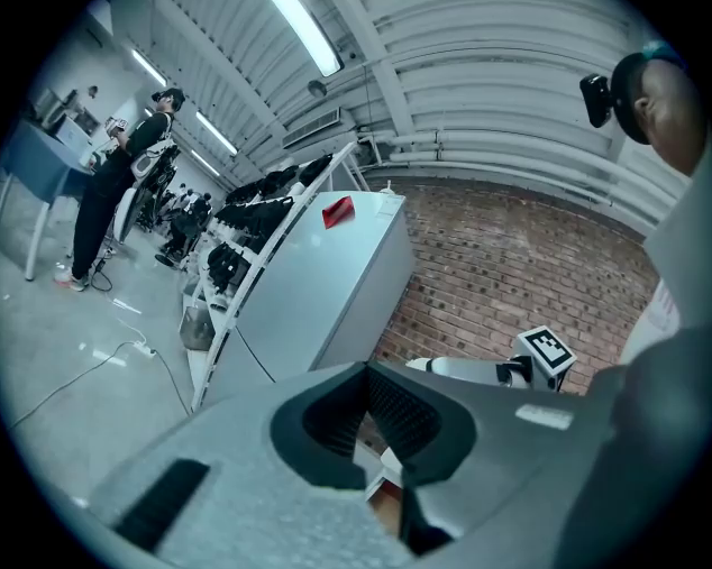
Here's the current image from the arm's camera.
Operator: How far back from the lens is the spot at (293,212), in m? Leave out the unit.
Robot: 0.857
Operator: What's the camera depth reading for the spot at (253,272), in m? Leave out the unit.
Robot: 0.797
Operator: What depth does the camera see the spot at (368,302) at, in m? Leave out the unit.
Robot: 0.685
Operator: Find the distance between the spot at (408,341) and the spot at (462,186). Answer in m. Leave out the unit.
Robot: 1.386
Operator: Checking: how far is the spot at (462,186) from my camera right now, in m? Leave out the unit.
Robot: 1.216
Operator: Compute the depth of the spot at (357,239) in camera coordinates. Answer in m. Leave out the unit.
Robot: 0.619
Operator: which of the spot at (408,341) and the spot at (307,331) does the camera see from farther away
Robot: spot at (408,341)
